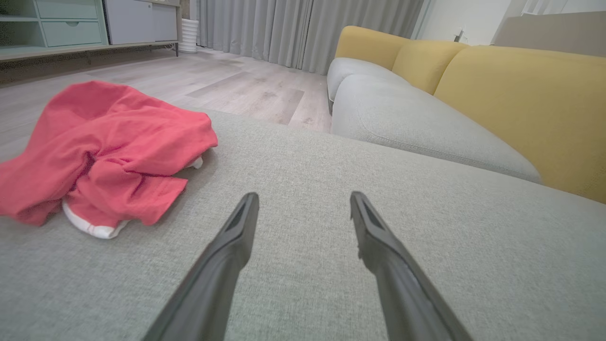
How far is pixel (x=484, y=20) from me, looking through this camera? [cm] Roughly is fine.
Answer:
About 160 cm
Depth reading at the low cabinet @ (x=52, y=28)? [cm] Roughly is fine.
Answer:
About 124 cm
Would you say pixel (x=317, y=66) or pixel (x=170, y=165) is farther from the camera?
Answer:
Pixel (x=317, y=66)
